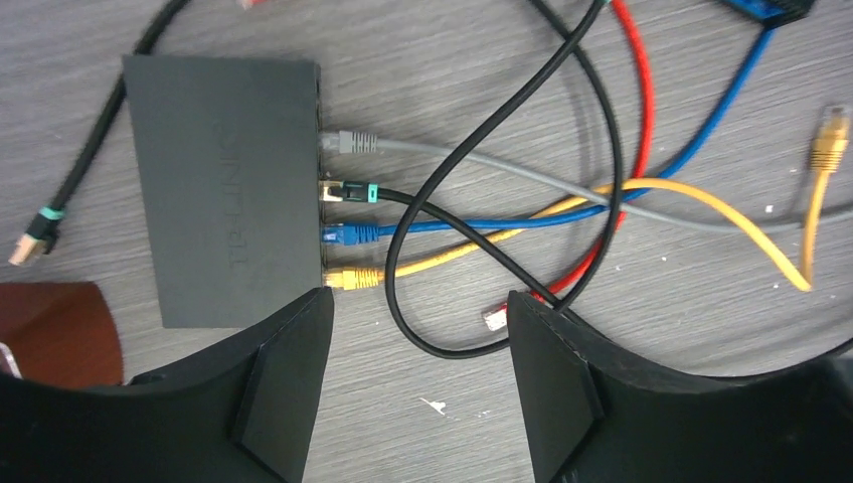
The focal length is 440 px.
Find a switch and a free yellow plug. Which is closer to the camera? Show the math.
Switch: at (226, 190), depth ~ 24.9 cm
Free yellow plug: at (830, 141), depth ~ 28.3 cm
Compare the depths: 24.9 < 28.3
Answer: switch
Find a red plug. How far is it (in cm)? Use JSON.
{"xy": [494, 319], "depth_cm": 30.3}
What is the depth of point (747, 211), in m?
0.305
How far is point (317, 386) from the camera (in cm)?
13.0
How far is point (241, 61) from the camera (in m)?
0.230
